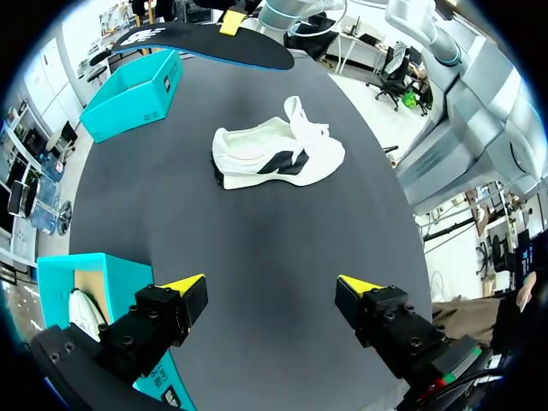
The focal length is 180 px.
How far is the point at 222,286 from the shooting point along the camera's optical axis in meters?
0.29

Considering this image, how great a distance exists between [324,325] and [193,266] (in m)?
0.27

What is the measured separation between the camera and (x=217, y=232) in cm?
32.6

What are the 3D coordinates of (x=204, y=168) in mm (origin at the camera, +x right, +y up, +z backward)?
(-151, 92, -374)

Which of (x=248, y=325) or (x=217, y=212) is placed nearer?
(x=248, y=325)

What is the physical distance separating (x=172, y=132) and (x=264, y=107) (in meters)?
0.27

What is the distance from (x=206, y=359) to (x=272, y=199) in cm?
34.6

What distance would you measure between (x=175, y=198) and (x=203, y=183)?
0.219ft

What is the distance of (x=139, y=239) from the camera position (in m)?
0.30

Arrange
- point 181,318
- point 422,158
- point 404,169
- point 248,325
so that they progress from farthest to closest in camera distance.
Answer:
1. point 404,169
2. point 422,158
3. point 248,325
4. point 181,318

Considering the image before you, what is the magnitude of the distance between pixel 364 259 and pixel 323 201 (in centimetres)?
15.5

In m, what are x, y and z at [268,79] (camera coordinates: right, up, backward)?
(-0.016, 0.492, -0.552)

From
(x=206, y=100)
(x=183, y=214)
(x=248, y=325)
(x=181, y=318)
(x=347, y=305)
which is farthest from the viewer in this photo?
(x=206, y=100)

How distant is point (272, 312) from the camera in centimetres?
28.5

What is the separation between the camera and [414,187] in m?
0.63

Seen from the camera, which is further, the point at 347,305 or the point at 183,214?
the point at 183,214

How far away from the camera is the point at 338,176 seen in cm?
41.1

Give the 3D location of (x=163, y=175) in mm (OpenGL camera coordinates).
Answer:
(-248, 80, -355)

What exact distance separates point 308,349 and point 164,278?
302mm

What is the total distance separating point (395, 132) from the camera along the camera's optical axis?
1810mm

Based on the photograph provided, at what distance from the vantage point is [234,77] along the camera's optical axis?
53.7 cm

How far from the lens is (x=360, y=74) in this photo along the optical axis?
2431mm

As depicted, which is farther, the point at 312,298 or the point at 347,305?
the point at 312,298
